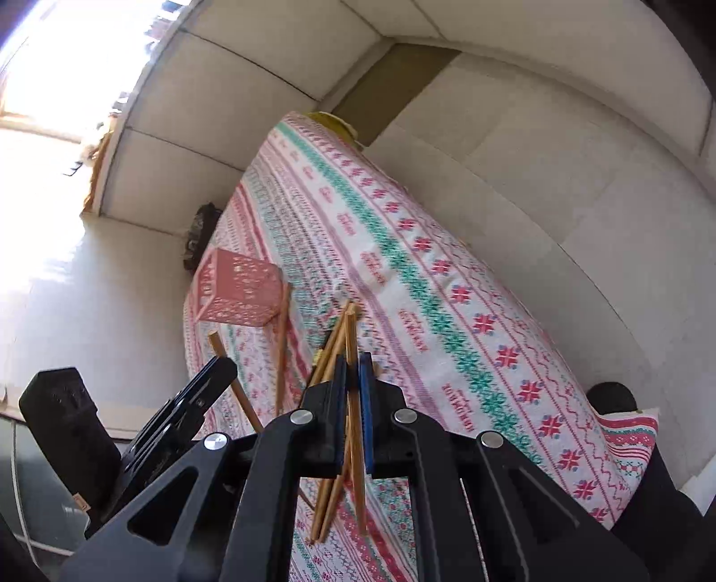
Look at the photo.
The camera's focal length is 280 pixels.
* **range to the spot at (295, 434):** 0.068 m.
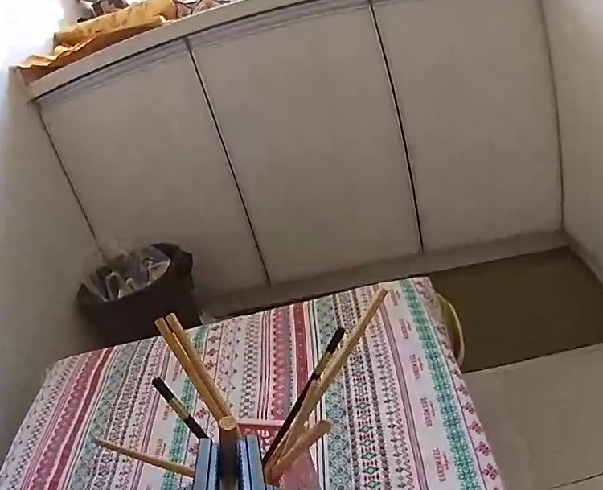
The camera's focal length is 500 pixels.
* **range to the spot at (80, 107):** 1.042 m.
